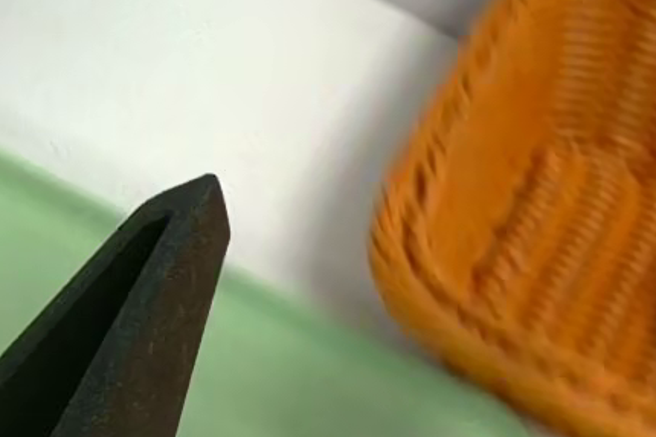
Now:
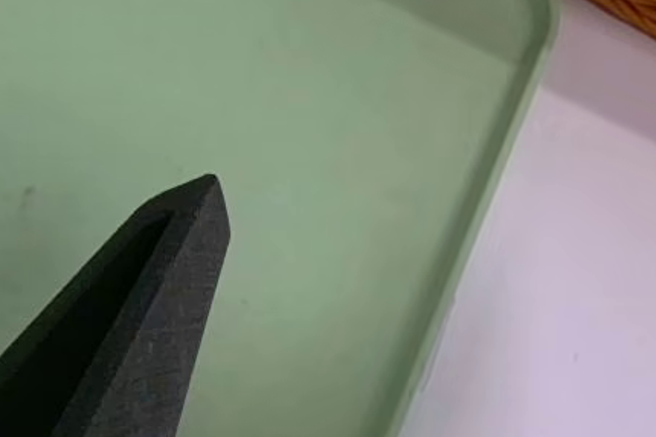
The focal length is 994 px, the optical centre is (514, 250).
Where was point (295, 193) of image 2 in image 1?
out of view
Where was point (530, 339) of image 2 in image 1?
out of view
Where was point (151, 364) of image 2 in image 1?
on the gripper
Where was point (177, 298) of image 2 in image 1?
on the gripper
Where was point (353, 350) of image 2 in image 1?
out of view
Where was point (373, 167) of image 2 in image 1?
out of view
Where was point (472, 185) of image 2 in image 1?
out of view
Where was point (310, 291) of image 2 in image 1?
out of view
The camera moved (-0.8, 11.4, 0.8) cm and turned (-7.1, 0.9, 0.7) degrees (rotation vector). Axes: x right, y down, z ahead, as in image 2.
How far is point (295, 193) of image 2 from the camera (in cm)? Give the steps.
In image 1: out of view, so can't triangulate
Estimated depth ≈ 27.5 cm
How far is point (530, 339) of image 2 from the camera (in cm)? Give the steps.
In image 1: out of view, so can't triangulate
Estimated depth ≈ 28.0 cm
